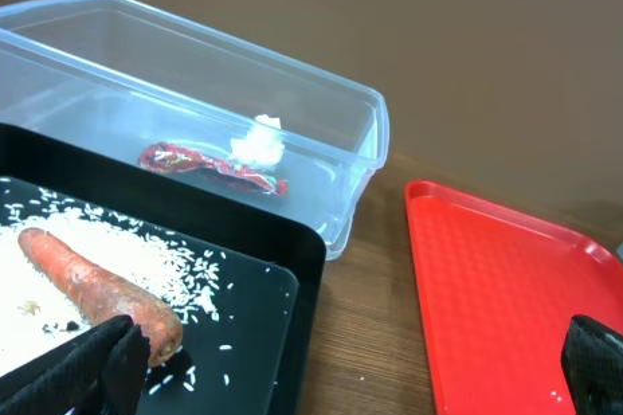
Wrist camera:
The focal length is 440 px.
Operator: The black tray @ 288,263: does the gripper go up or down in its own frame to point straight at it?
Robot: Down.
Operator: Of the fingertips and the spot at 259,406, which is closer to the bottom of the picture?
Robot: The spot at 259,406.
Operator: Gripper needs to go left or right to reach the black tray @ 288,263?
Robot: Left.
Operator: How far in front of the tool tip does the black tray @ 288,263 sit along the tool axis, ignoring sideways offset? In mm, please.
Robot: 216 mm.
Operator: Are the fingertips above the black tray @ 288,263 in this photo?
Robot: No.
